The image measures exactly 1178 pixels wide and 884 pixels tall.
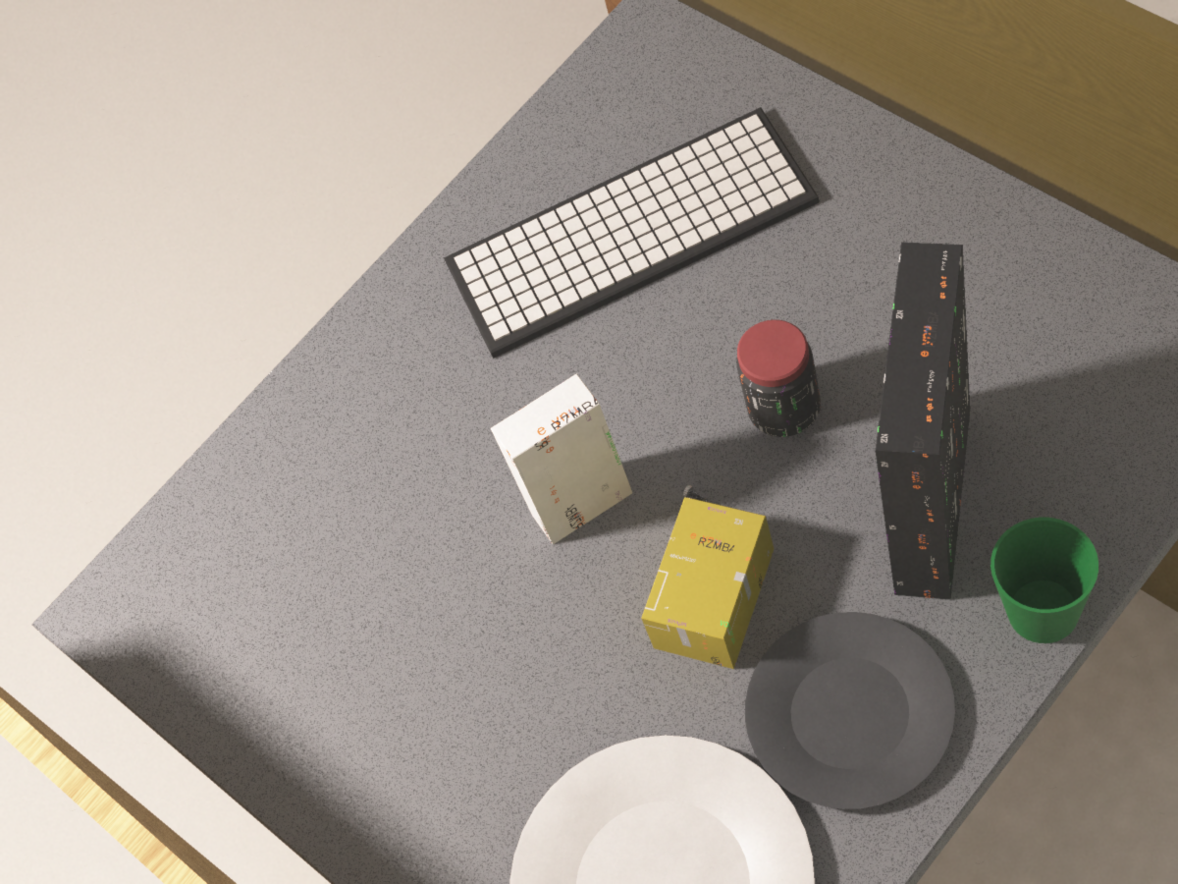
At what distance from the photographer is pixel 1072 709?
8.253ft

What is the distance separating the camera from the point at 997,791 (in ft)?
8.15

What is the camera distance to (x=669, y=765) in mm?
1709

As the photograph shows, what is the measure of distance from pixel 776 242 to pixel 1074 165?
0.29m

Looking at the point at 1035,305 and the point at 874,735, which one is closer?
the point at 874,735

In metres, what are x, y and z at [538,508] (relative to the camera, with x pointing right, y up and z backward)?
(-0.045, -0.059, -1.782)

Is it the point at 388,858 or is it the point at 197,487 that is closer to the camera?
the point at 388,858

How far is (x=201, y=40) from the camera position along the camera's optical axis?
10.985 feet

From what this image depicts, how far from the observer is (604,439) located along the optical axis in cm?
175.7

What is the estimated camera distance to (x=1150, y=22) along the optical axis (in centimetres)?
168.2

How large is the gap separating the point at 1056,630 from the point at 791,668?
22.8cm

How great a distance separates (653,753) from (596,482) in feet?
0.83

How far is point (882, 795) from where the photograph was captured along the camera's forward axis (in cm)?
166.0

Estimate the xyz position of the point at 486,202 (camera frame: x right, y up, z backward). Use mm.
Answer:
(-106, 246, -2050)

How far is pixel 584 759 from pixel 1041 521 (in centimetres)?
44.3

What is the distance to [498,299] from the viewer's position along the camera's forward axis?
6.459 ft

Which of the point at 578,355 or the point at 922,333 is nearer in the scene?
the point at 922,333
